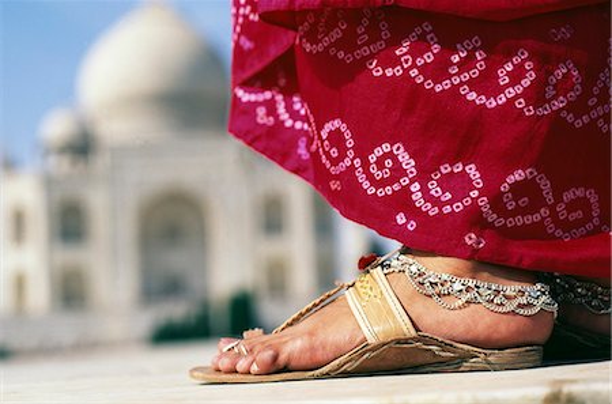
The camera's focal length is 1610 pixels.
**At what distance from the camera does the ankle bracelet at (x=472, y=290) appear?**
Roughly 107.1 centimetres.

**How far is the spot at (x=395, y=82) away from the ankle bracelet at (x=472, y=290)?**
Roughly 14.8 centimetres.

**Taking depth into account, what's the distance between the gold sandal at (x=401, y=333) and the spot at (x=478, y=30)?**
Roughly 20.6 centimetres.

